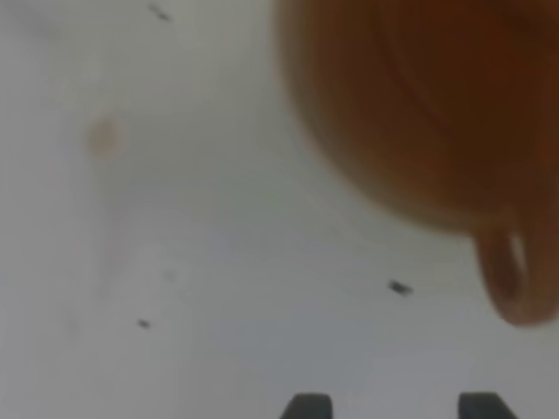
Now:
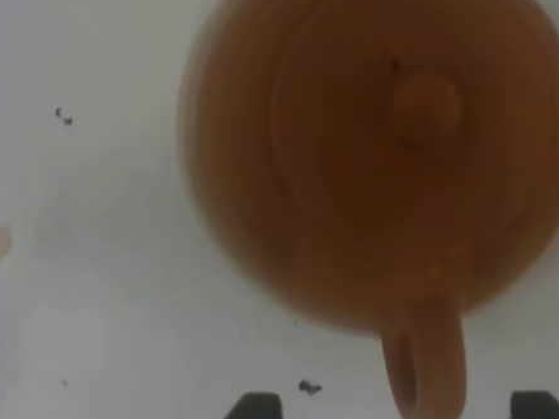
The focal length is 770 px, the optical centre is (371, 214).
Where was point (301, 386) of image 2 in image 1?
[391, 286]
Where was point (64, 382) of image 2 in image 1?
[162, 276]
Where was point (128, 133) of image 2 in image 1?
[223, 33]
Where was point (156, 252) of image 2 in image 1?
[250, 152]
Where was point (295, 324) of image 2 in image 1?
[384, 226]
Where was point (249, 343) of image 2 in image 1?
[339, 243]
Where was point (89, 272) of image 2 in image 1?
[186, 170]
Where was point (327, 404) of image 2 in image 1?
[414, 304]
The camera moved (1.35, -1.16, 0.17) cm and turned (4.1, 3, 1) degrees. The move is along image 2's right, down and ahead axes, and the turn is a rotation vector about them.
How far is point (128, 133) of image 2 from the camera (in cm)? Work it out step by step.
Same point in image 1: (223, 33)
Lens distortion: small
Without the rotation = (223, 33) rotated by (-4.1, -3, -1) degrees = (180, 91)
Parallax in x = 180 - 128 = 52 px
Pixels from centre = 180 - 371 = -191 px
Depth = (focal length × move right - pixels from centre × move ahead) / parallax = (770 × 1.35 - (-191) × 0.17) / 52 = (1039.5 - (-32.47)) / 52 = 1071.97 / 52 = 20.6 cm
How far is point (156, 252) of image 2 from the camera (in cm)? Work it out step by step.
Same point in image 1: (250, 152)
Lens distortion: small
Without the rotation = (250, 152) rotated by (-4.1, -3, -1) degrees = (208, 209)
Parallax in x = 208 - 156 = 52 px
Pixels from centre = 208 - 371 = -163 px
Depth = (focal length × move right - pixels from centre × move ahead) / parallax = (770 × 1.35 - (-163) × 0.17) / 52 = (1039.5 - (-27.71)) / 52 = 1067.21 / 52 = 20.5 cm
